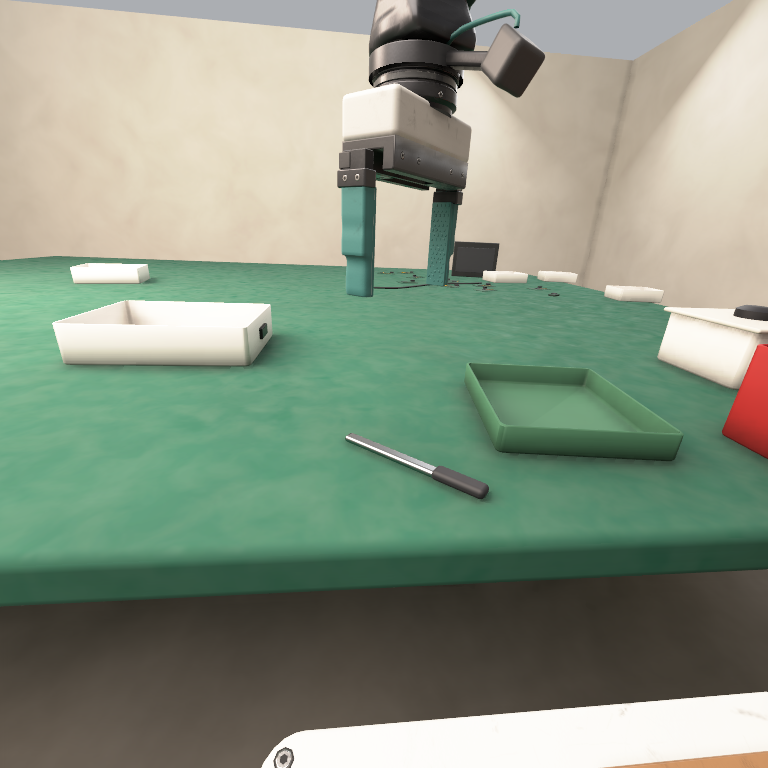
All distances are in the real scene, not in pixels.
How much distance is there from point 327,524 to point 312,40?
10.840ft

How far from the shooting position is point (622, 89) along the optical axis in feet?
9.181

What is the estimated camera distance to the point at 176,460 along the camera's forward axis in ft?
1.260

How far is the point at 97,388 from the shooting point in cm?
54.1

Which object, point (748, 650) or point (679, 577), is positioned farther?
point (679, 577)

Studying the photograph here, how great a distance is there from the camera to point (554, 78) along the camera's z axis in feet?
8.972

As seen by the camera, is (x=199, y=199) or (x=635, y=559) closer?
(x=635, y=559)

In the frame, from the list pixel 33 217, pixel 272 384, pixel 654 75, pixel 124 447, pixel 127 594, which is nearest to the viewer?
pixel 127 594

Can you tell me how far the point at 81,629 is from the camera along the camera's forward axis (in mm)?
961

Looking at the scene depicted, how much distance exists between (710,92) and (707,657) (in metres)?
2.826

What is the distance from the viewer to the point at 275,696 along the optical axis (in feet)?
2.758

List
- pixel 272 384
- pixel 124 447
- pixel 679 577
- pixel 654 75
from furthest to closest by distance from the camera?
pixel 654 75 > pixel 679 577 > pixel 272 384 > pixel 124 447

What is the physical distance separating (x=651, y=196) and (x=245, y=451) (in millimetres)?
3207

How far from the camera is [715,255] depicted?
2.118m

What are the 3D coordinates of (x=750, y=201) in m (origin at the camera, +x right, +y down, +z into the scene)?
(1.869, -0.931, 1.936)

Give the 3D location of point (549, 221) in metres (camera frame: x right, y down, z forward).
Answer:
(1.350, -1.325, 3.096)

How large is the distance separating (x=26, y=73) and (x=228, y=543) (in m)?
3.761

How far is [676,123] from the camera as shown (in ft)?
7.787

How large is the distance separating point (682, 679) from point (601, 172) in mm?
3317

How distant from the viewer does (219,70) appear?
2.546 metres

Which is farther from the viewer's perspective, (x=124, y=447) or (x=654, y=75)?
(x=654, y=75)

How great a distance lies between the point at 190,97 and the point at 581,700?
11.926ft

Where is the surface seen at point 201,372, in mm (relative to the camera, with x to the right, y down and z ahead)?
(-297, -19, 618)
